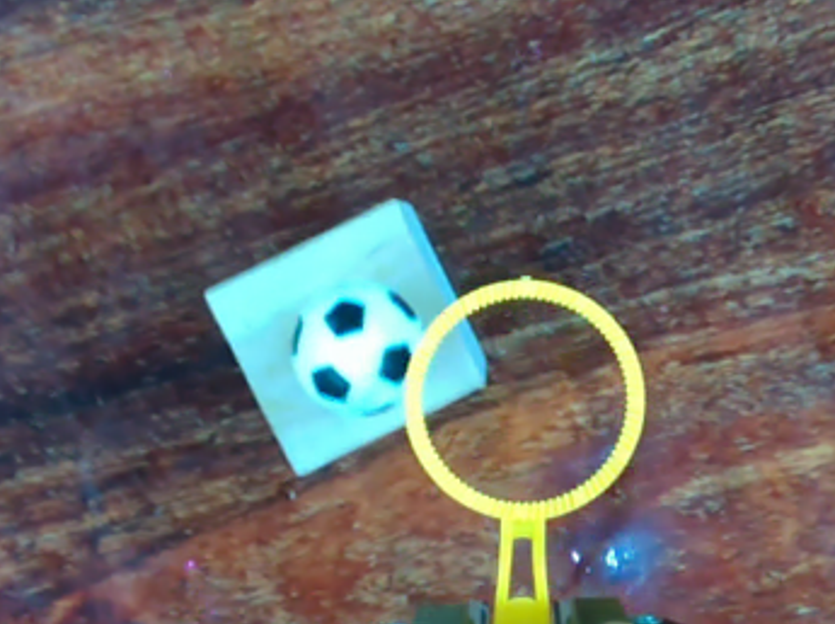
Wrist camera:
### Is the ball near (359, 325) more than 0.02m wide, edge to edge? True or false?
true

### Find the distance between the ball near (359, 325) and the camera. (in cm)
27.6

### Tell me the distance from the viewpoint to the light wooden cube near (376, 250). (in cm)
30.7

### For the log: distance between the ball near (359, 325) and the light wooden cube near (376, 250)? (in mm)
37

